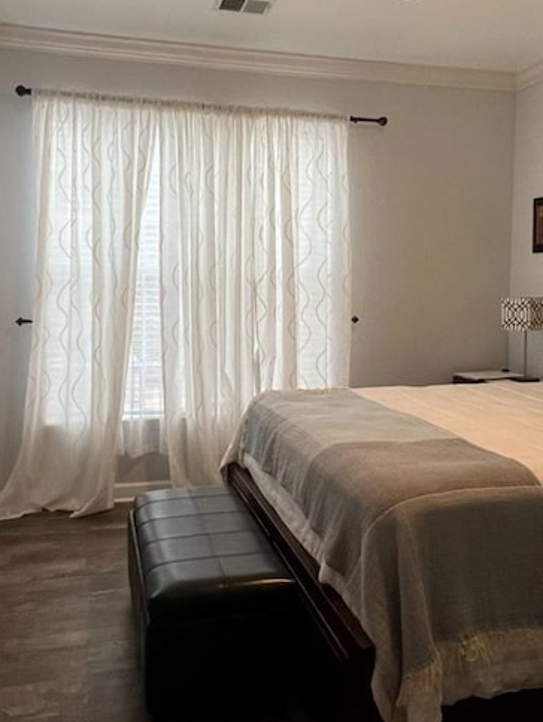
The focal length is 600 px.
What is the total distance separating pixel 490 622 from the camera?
5.64 feet

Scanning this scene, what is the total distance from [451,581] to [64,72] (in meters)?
3.52

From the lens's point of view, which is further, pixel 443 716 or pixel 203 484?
pixel 203 484

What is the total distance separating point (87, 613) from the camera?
2621mm

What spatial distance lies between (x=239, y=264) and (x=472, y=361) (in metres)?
1.98

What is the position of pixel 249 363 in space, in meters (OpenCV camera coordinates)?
(-0.15, 0.00, 3.98)

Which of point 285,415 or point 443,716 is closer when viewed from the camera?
point 443,716

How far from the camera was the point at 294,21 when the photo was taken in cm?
337

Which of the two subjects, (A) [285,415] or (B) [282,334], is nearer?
(A) [285,415]

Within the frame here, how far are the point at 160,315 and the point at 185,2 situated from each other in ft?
5.96

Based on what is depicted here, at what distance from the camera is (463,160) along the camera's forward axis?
440 cm

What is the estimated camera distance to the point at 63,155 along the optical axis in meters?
3.51

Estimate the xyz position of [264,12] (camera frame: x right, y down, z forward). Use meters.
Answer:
(-0.04, -1.98, 3.24)

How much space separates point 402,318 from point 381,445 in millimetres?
2440

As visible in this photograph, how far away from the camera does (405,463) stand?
1.91m

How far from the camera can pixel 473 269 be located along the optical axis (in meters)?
4.54

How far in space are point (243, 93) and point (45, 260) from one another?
5.63 feet

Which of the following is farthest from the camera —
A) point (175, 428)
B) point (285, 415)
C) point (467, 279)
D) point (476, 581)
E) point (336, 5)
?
point (467, 279)

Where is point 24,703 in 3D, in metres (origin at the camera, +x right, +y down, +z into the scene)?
(-0.85, 1.16, 2.07)

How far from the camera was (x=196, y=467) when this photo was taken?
394 centimetres

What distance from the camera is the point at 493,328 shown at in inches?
182

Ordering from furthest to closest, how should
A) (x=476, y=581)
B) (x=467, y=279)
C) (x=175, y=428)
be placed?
(x=467, y=279) → (x=175, y=428) → (x=476, y=581)

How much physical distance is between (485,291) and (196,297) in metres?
2.24
